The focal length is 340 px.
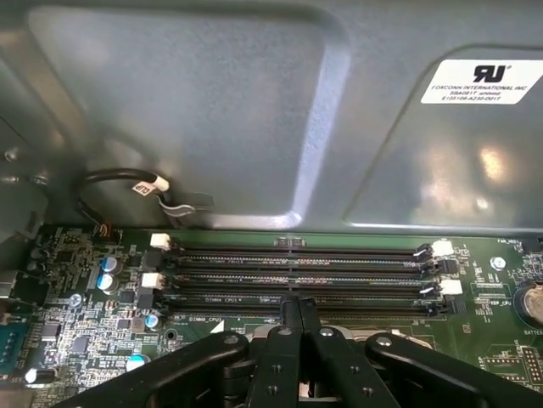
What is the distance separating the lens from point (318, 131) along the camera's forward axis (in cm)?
11.8

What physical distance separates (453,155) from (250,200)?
9.2 cm

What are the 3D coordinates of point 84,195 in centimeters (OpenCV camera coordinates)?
(-8.5, -0.6, 15.1)

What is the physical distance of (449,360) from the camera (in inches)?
3.74

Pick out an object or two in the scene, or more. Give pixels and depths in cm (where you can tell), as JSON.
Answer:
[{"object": "looped cable", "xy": [126, 184]}, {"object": "case wall", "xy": [211, 110], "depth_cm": 11.2}]

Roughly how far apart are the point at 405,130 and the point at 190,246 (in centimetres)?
12.3

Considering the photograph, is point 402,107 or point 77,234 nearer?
point 402,107

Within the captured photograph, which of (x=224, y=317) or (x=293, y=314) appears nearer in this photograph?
(x=293, y=314)

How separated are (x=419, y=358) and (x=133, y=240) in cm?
15.1

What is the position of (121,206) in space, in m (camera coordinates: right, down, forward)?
(-0.075, -0.001, 0.166)

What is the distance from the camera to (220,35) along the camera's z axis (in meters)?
0.086

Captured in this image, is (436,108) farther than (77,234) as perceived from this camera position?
No

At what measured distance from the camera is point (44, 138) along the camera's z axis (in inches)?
4.73

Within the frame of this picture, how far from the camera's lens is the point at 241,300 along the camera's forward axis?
173 millimetres

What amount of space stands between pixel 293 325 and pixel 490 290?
125mm

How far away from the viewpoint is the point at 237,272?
17.9 centimetres

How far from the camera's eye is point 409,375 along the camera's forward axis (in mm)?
97

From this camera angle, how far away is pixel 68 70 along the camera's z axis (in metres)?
0.096
